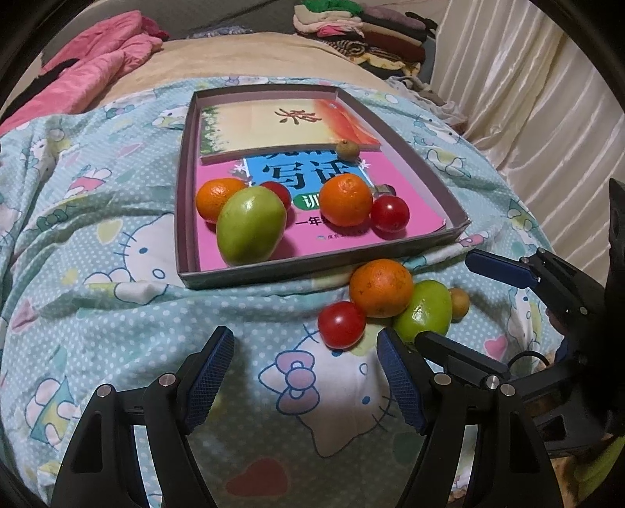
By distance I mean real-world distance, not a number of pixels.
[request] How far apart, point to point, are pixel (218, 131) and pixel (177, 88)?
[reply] ~217 mm
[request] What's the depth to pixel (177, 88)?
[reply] 286 mm, roughly.
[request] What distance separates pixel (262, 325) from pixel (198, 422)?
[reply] Around 75 mm.
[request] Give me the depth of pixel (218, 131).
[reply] 221 mm from the camera.
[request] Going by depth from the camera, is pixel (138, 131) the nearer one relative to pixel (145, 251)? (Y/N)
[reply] N
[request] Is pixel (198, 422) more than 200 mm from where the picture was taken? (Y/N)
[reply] N
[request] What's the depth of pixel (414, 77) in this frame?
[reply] I'd say 1085 mm.
